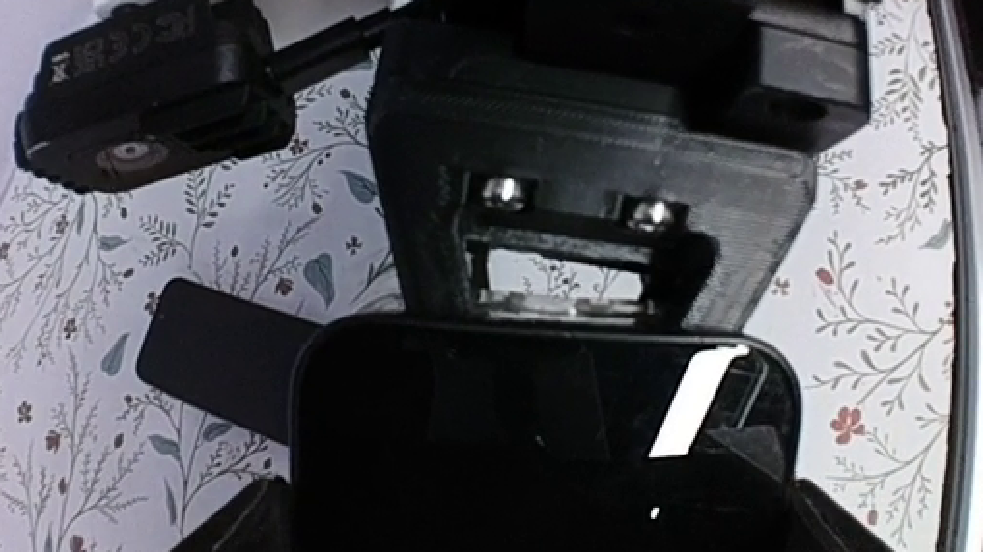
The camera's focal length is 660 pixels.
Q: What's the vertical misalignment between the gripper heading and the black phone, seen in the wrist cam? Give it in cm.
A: Up by 1.5 centimetres.
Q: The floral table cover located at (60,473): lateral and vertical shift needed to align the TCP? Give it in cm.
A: Left by 30.8 centimetres, down by 22.4 centimetres.
